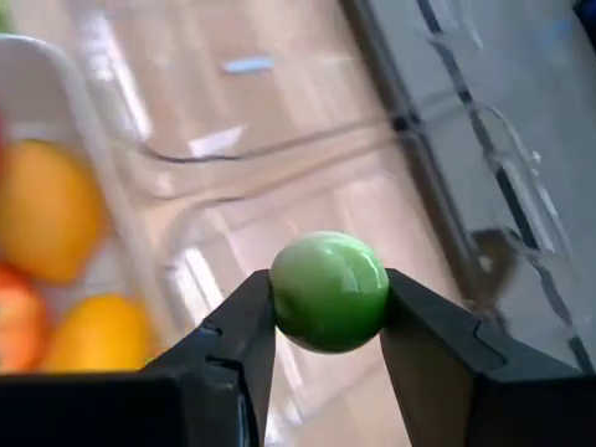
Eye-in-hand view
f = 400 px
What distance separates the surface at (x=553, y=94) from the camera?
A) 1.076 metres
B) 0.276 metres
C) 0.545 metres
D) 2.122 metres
D
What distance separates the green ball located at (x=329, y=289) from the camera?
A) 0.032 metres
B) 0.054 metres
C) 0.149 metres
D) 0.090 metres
D
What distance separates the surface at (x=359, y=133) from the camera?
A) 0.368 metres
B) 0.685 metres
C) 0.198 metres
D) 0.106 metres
A
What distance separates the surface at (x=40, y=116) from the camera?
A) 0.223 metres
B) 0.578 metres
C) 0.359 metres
A
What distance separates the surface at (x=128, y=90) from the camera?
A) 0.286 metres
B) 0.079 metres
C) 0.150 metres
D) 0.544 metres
A
